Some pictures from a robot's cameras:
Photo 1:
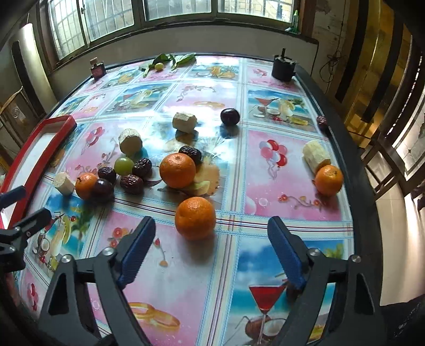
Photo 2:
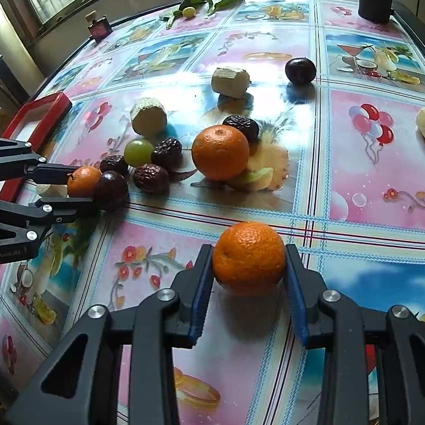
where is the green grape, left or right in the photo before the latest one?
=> left
